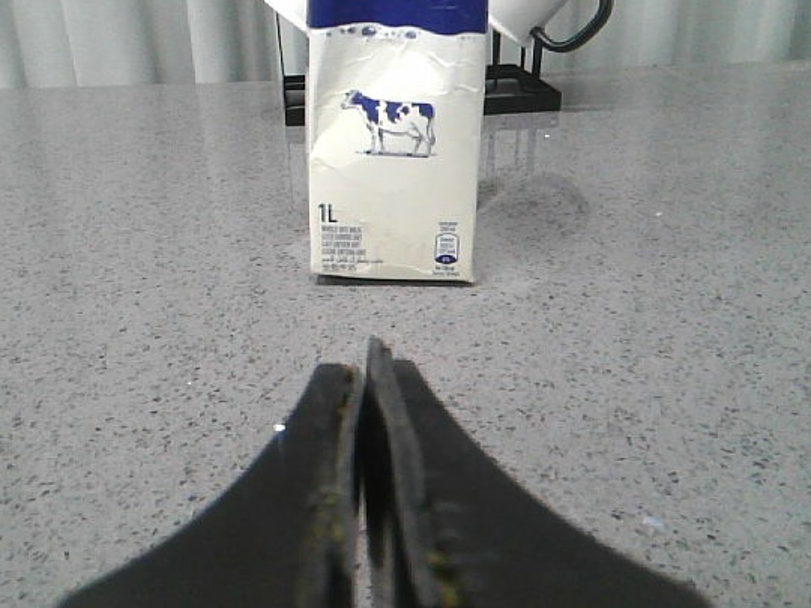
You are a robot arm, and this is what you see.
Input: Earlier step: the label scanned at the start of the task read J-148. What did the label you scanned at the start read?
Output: It read J-148.
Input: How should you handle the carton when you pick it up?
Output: Grip it gently by its sides and keep it upright so it doesn't get crushed or spill.
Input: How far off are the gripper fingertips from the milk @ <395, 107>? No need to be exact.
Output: The milk @ <395, 107> lies roughly 0.20 meters from the fingertips.
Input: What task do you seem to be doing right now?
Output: I seem to be approaching the carton with my gripper, probably to grasp it.
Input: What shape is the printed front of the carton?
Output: It is an upright rectangle.
